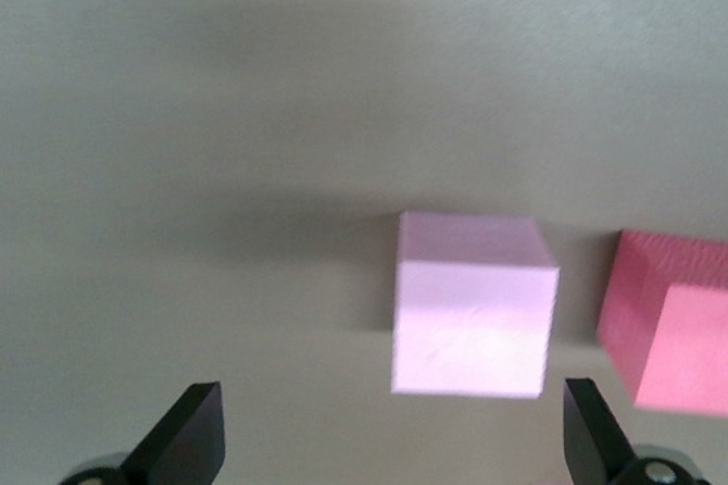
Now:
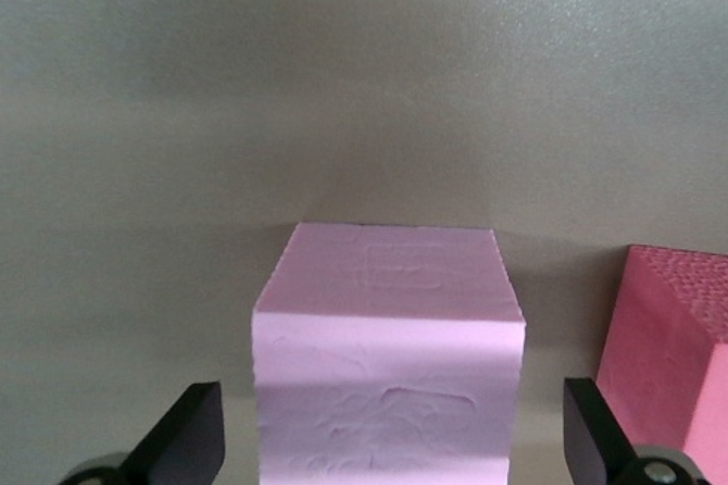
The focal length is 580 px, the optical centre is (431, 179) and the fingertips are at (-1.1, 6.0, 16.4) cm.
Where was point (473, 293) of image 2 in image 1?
[527, 252]
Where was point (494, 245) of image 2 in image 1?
[534, 227]
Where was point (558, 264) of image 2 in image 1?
[574, 243]
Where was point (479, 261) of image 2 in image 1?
[526, 236]
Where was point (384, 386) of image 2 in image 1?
[473, 308]
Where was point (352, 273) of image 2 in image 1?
[451, 241]
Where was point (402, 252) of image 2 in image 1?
[475, 231]
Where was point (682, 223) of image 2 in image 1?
[657, 214]
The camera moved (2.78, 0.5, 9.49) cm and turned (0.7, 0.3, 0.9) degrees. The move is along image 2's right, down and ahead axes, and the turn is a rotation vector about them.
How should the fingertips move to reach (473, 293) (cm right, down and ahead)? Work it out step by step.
In image 1: (527, 252)
Lens distortion: small
Without the rotation = (527, 252) rotated by (-0.7, -0.3, -0.9) degrees = (525, 258)
Shift in x = 525 - 473 = 52 px
Pixels from centre = 525 - 431 = 94 px
Depth = (focal length · move right - pixels from centre · move ahead) / shift = (580 · 2.78 - 94 · 9.49) / 52 = (1612.4 - 892.06) / 52 = 720.34 / 52 = 13.9 cm
Right of the camera = (x - centre x) · depth / focal length = (473 - 431) · 13.9 / 580 = 1.0 cm
Down from the camera = (y - centre y) · depth / focal length = (293 - 179) · 13.9 / 580 = 2.7 cm
Offset = (right, down, depth) - fingertips = (1.0, 2.7, 13.9) - (-1.1, 6.0, 16.4) = (2.1, -3.3, -2.5) cm
Would closing now pinch that exact spot? no
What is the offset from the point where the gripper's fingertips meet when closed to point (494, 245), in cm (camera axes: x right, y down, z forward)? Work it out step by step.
In image 1: (534, 227)
Lens distortion: small
Without the rotation = (534, 227) rotated by (-0.7, -0.3, -0.9) degrees = (532, 232)
Shift in x = 532 - 494 = 38 px
Pixels from centre = 532 - 431 = 101 px
Depth = (focal length · move right - pixels from centre · move ahead) / shift = (580 · 2.78 - 101 · 9.49) / 38 = (1612.4 - 958.49) / 38 = 653.91 / 38 = 17.2 cm
Right of the camera = (x - centre x) · depth / focal length = (494 - 431) · 17.2 / 580 = 1.9 cm
Down from the camera = (y - centre y) · depth / focal length = (245 - 179) · 17.2 / 580 = 2.0 cm
Offset = (right, down, depth) - fingertips = (1.9, 2.0, 17.2) - (-1.1, 6.0, 16.4) = (3.0, -4.0, 0.8) cm
Would closing now pinch that exact spot? no
